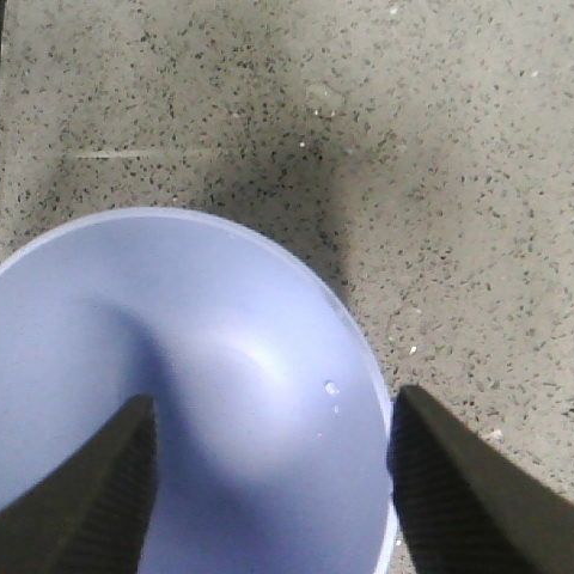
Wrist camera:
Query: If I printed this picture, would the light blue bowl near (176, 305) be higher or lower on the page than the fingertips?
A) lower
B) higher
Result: B)
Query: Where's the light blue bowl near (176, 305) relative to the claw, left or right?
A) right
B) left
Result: B)
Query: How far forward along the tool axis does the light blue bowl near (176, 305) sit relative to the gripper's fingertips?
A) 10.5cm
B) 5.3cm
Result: A)
